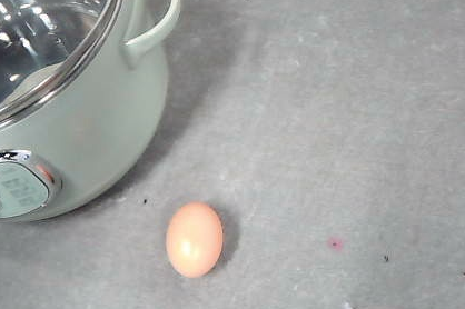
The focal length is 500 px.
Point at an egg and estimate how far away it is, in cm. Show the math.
Pixel: (193, 240)
Edge pixels: (194, 202), (194, 277)
Size in the image = 277 − 202 = 75 px
Actual size ≈ 5.6 cm
Distance = focal length × actual size ÷ size in the image = 500 × 5.6 ÷ 75 = 37.3 cm
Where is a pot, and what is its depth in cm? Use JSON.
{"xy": [6, 90], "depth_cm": 48.4}
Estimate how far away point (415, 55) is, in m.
0.427
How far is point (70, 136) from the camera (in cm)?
34.8
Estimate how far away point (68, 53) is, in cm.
47.1
